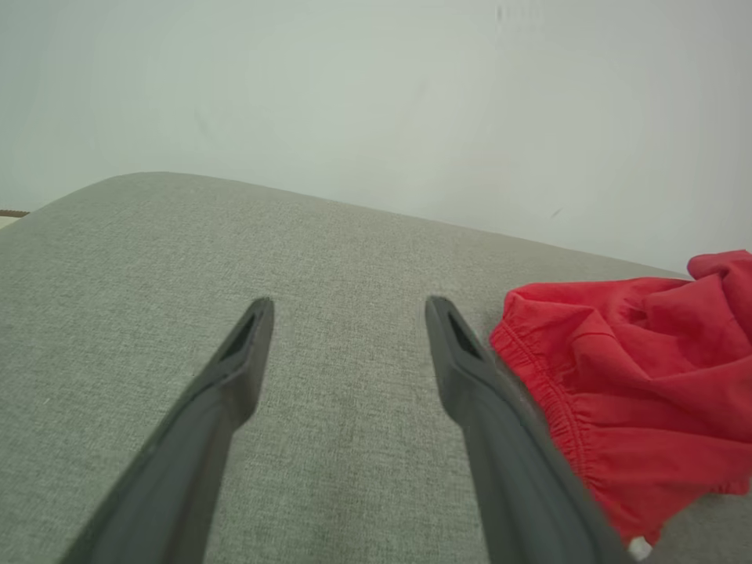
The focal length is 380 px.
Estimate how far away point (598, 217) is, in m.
0.596
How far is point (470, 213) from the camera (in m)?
0.611
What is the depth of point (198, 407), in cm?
7.2
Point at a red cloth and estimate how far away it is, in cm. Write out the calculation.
Position in the image: (648, 357)
Edges: (623, 280), (740, 493)
Apparent span = sqrt((740 - 623)**2 + (493 - 280)**2) = 243 px
Physical span ~ 13.3 cm
Distance from the camera = focal length * physical span / apparent span = 380 * 13.3 / 243 = 20.8 cm
